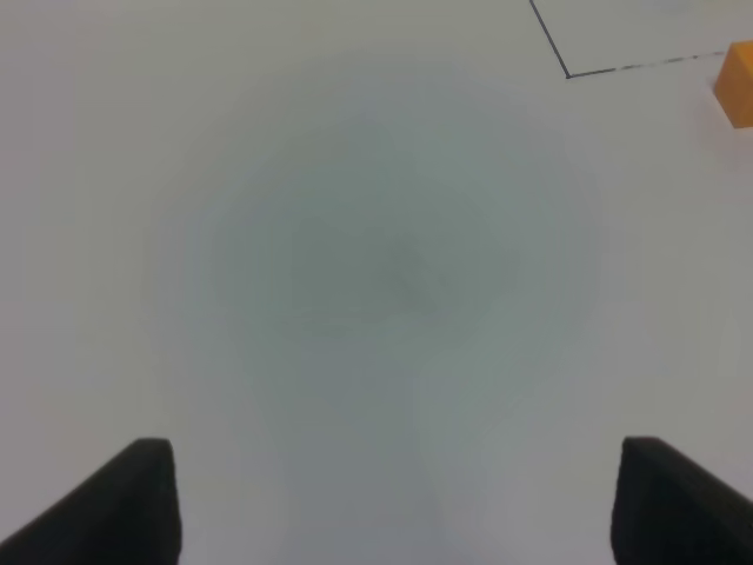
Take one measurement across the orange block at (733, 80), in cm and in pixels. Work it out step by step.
Physical span: about 5.3 cm
Edges: (733, 42), (733, 126)
Span in pixels = 126 - 42 = 84 px
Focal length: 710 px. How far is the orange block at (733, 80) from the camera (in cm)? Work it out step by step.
Depth = focal length * physical span / span in pixels = 710 * 5.3 / 84 = 44.8 cm
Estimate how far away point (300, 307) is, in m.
0.409
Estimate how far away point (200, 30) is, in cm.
56.1
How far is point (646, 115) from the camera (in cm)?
48.0
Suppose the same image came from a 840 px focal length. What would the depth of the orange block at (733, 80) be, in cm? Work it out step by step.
Depth = focal length * physical span / span in pixels = 840 * 5.3 / 84 = 53.0 cm
